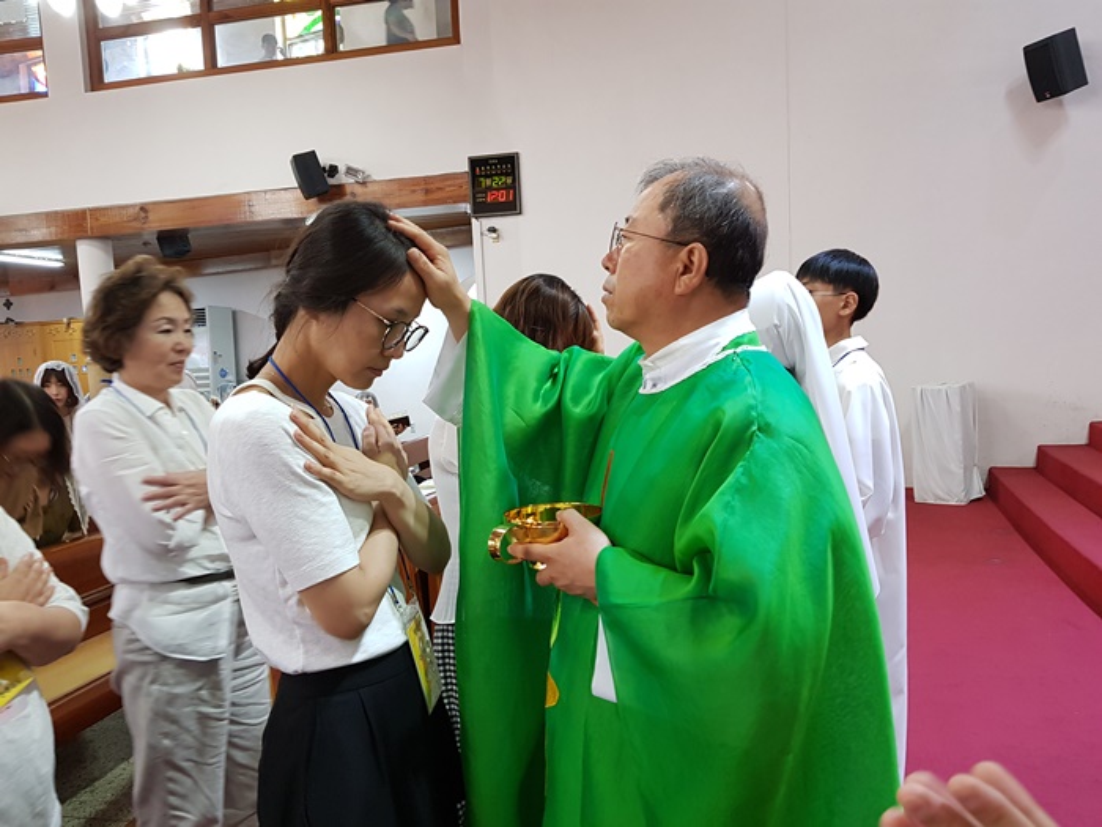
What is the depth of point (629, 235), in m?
1.157
